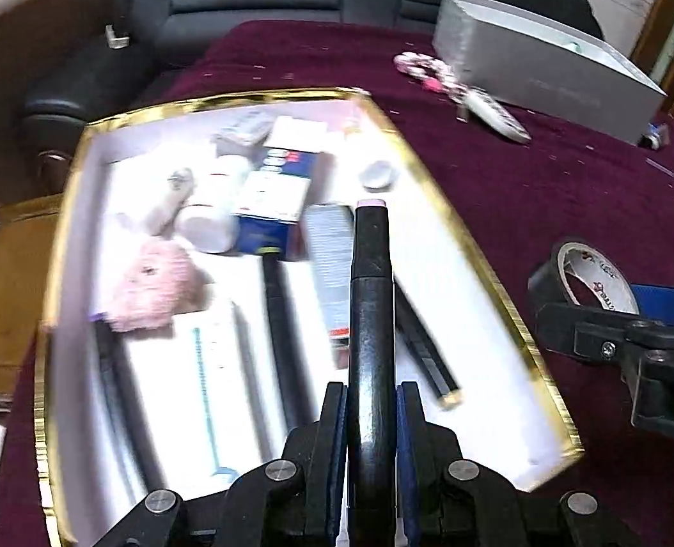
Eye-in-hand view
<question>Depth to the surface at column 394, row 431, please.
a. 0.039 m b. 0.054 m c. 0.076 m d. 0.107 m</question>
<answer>d.</answer>
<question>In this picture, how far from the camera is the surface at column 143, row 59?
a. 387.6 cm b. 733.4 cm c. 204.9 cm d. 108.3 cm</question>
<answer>d.</answer>
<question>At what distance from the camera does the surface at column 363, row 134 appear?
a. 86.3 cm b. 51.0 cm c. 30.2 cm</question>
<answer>c.</answer>
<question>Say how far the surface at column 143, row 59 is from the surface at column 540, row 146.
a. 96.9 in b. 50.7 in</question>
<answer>b.</answer>
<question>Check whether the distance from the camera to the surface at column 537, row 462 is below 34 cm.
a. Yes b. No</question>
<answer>a.</answer>
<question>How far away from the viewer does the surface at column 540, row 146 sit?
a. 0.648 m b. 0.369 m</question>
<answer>b.</answer>
